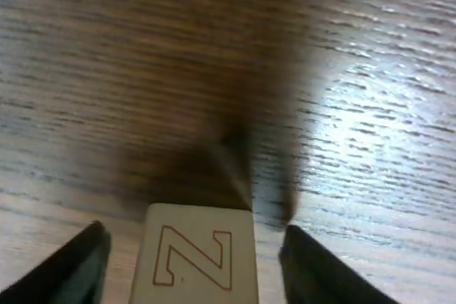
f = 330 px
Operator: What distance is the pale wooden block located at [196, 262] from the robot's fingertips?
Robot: Approx. 0.7 in.
